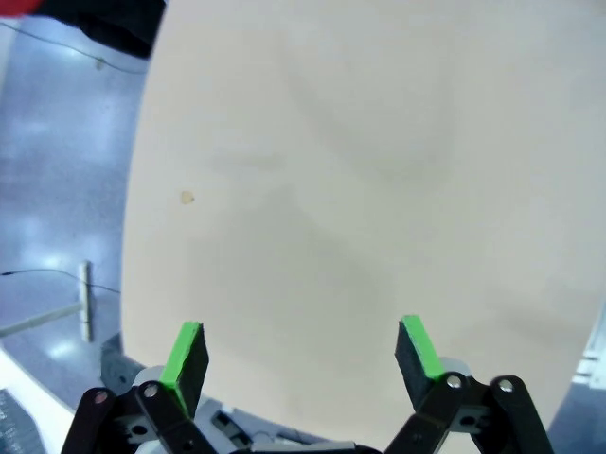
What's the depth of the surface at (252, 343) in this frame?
Roughly 39.1 cm.
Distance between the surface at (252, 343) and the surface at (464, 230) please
Roughly 26.8 cm.
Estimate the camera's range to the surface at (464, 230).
Roughly 31.1 cm.
